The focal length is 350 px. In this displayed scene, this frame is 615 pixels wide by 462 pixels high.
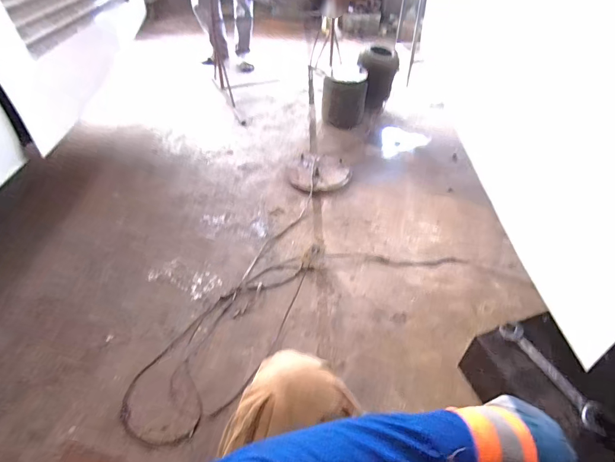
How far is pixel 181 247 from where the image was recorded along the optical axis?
1.182 meters

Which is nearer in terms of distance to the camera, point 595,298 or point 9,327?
point 595,298

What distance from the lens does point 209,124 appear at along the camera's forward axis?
1.796m

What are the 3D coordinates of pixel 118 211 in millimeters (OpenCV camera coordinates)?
(-661, -70, 1278)

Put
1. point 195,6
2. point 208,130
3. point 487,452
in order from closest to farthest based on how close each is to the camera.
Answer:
1. point 487,452
2. point 208,130
3. point 195,6

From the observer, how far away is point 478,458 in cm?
28.9

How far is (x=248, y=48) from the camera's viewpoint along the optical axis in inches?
92.45

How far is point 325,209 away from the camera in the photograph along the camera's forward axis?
4.399ft

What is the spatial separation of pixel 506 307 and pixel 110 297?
3.811ft

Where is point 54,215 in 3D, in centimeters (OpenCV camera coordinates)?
(-79.7, -5.0, 116.7)

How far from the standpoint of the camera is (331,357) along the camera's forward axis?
906 mm

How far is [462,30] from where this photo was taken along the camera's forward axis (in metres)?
1.948

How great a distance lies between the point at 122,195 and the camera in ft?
4.453

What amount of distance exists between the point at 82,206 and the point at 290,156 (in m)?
0.808

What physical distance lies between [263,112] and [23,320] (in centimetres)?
136.0

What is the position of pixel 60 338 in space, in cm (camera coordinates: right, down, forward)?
(-62.8, 27.4, 94.1)

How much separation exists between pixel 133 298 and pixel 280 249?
1.477 feet

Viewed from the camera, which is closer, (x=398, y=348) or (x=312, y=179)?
(x=398, y=348)

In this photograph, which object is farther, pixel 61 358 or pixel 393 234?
pixel 393 234

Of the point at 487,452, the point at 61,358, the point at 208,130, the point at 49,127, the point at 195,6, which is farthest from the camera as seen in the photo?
the point at 195,6

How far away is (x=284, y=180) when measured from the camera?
1456mm

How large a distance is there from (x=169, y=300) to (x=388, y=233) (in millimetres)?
747

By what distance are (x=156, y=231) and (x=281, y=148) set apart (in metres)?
0.688
